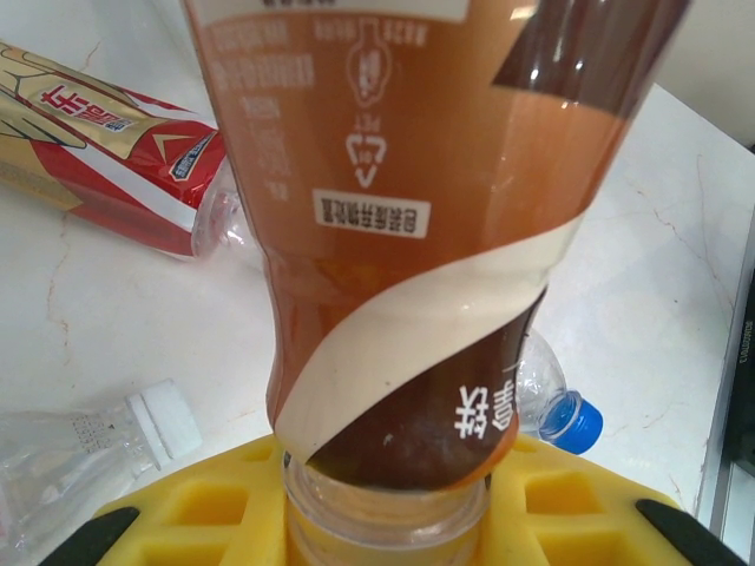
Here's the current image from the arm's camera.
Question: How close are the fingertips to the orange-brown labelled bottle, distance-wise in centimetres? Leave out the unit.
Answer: 6.9

